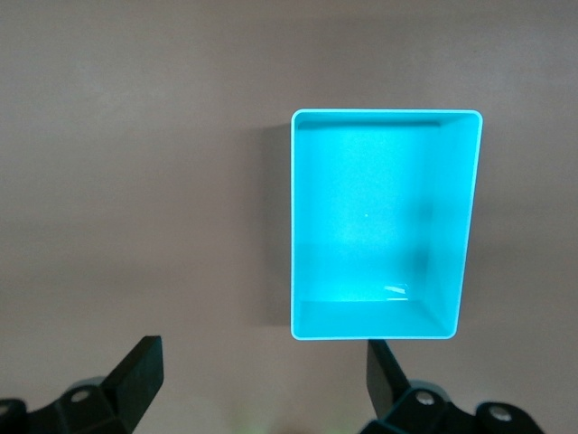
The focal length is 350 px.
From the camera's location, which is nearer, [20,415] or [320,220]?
[20,415]

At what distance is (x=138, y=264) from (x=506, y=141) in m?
0.56

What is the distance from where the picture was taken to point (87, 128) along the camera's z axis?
486mm

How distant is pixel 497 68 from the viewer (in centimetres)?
46.7

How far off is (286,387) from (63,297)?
1.262 ft

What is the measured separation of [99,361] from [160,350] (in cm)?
52.4

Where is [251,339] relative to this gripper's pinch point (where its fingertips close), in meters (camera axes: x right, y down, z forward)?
(-0.053, 0.134, 0.394)

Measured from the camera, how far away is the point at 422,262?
53.0cm

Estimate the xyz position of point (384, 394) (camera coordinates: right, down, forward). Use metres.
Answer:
(0.032, 0.061, 0.121)

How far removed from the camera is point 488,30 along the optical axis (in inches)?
17.98

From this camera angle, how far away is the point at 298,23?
1.494 feet

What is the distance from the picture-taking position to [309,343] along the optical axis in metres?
0.56

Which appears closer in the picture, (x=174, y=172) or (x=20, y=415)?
(x=20, y=415)

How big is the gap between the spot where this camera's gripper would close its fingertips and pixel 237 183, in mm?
361

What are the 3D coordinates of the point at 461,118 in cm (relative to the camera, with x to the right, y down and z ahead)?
(21.2, -12.4, 43.2)

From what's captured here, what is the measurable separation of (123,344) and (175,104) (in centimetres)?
38.7

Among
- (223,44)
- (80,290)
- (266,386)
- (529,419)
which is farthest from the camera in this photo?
(266,386)

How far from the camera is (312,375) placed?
57.3 cm

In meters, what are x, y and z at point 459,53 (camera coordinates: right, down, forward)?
(0.225, -0.220, 0.463)

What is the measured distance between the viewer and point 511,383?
572mm

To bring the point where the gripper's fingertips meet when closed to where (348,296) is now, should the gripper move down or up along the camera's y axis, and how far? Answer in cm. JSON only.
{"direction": "down", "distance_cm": 6.1}

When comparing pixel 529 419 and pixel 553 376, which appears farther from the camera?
pixel 553 376

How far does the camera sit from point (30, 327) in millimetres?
555

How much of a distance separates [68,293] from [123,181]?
0.20 m

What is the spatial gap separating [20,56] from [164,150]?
22.3cm

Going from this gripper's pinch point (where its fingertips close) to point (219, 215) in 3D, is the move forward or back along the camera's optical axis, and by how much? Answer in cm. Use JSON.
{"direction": "forward", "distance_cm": 34.8}

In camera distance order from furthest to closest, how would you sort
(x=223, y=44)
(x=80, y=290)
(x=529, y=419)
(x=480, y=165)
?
(x=80, y=290), (x=480, y=165), (x=223, y=44), (x=529, y=419)
